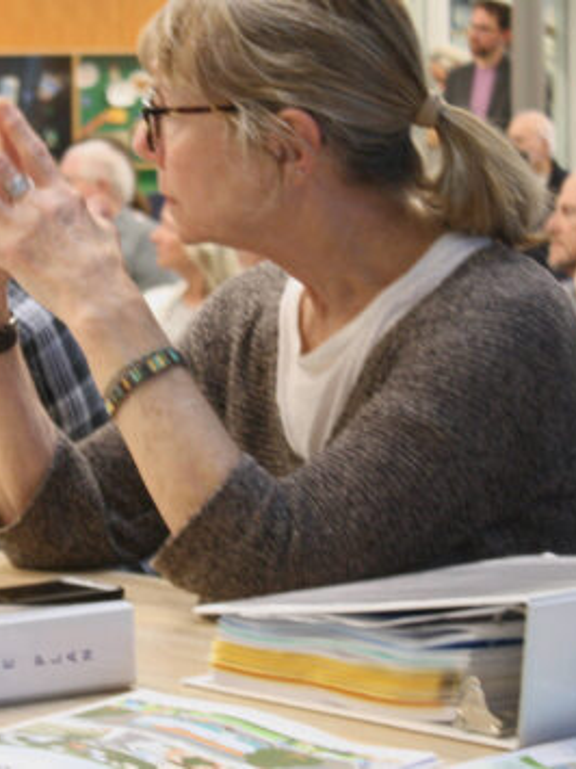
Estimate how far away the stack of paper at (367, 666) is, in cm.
202.4
